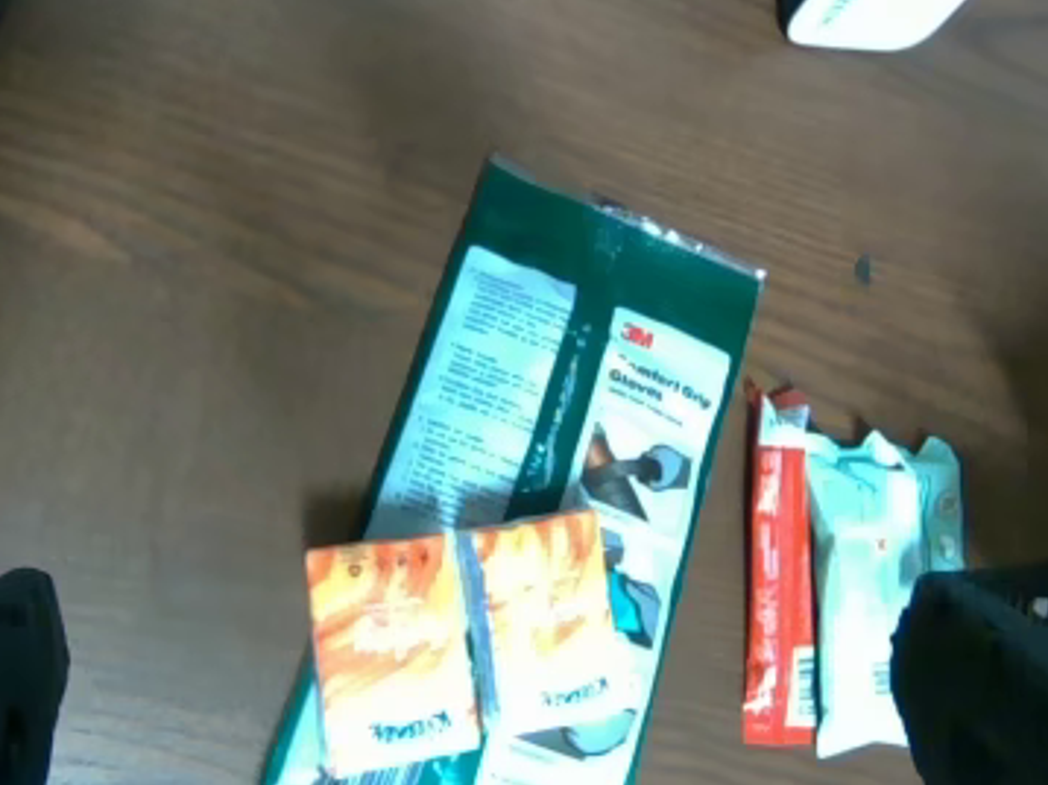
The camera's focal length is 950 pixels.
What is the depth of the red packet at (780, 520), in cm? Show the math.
Physical size ≈ 14.8 cm
Edges: (780, 393), (780, 745)
Size in the image = 745 - 393 = 352 px
Distance = focal length * physical size / size in the image = 950 * 14.8 / 352 = 39.9 cm
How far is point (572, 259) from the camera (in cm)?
43.0
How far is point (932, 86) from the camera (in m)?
0.523
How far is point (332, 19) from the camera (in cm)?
43.9
